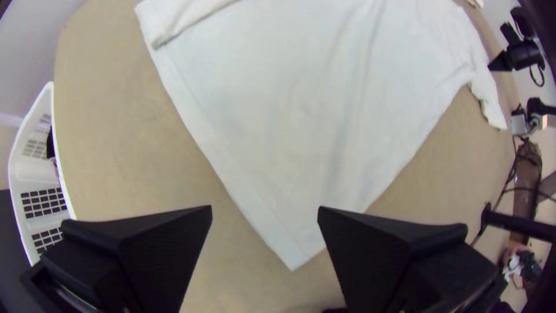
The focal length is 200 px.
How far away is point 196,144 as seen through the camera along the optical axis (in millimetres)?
180

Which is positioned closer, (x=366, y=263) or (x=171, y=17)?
(x=366, y=263)

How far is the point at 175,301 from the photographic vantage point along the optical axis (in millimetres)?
66

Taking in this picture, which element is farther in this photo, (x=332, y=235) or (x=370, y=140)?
(x=370, y=140)

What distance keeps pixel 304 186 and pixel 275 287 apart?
0.368 feet

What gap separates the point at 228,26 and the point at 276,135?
13.0 centimetres

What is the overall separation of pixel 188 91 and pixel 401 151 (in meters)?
0.232

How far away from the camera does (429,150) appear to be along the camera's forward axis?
7.19 inches

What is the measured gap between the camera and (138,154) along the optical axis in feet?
0.588

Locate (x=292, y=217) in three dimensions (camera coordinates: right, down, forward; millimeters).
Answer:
(27, 54, 181)

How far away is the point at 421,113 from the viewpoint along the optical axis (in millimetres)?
182

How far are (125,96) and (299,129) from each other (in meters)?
0.195

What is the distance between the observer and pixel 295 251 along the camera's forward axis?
0.181 m

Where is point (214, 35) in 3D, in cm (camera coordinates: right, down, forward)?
(-5.3, -13.3, 17.7)

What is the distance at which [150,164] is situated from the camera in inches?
7.06

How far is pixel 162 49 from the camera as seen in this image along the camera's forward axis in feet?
0.584

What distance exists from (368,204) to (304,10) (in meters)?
0.226

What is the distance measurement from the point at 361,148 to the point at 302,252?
11.9 centimetres

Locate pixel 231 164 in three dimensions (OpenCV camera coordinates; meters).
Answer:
(-0.030, 0.004, 0.180)

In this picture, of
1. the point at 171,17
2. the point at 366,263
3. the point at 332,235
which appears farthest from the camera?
the point at 171,17

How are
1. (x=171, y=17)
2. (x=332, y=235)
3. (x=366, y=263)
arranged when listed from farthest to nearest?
(x=171, y=17) → (x=332, y=235) → (x=366, y=263)

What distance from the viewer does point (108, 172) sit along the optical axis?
0.587ft

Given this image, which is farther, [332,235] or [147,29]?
[147,29]
